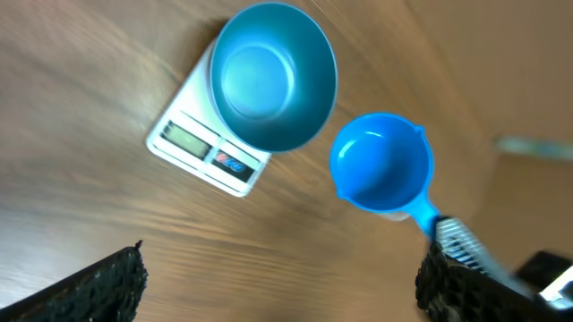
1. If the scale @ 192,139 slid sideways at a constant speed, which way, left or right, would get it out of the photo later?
Right
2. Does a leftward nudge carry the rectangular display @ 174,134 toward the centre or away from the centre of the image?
Away from the centre
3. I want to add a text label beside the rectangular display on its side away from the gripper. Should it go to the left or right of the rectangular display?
Left
